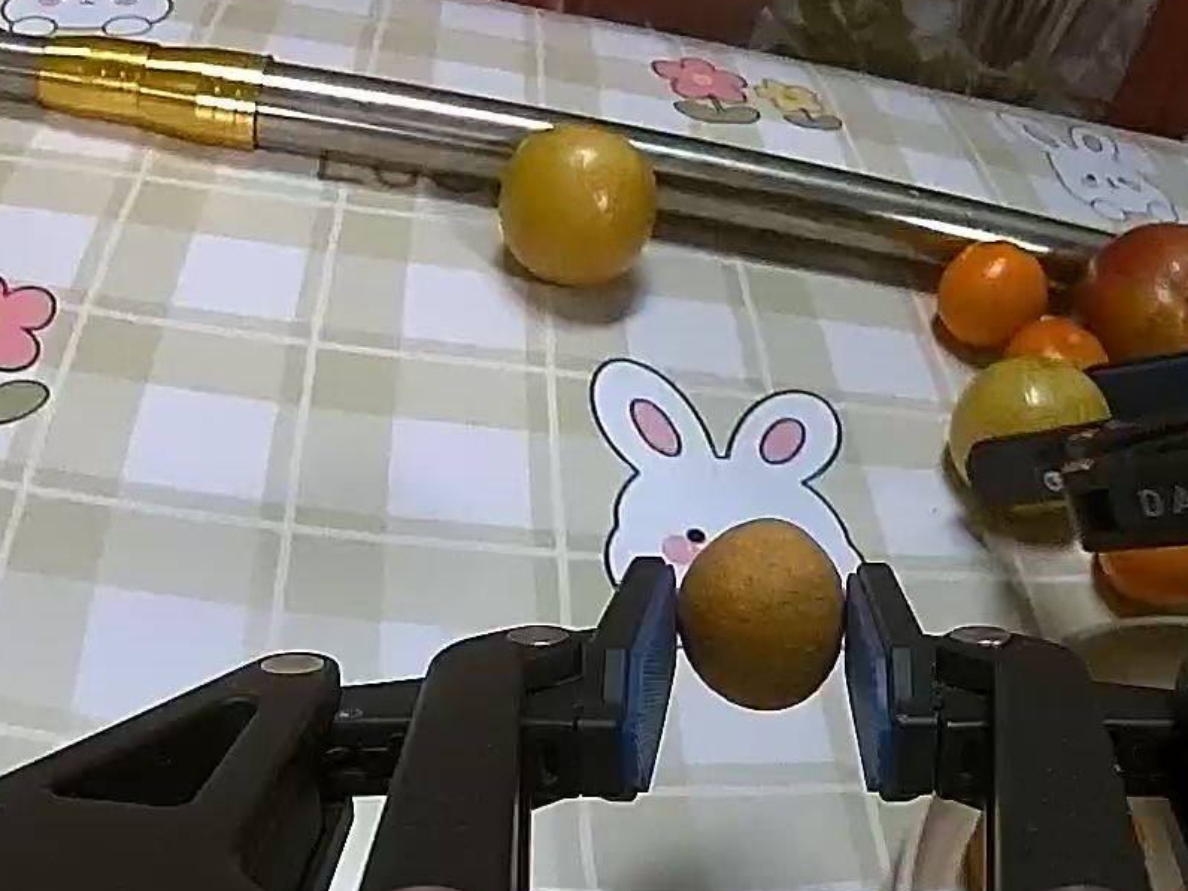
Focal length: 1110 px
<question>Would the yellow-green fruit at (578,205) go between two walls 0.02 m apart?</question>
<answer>nope</answer>
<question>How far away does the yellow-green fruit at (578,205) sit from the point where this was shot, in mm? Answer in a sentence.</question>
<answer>The yellow-green fruit at (578,205) sits 307 mm from the camera.</answer>
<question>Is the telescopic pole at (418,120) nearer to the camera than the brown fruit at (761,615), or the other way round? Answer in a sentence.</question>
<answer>Comparing the brown fruit at (761,615) with the telescopic pole at (418,120), the nearer to the camera is the brown fruit.</answer>
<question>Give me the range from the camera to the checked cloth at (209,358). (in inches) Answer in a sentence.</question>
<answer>From where the picture was taken, the checked cloth at (209,358) is about 10.3 in away.</answer>
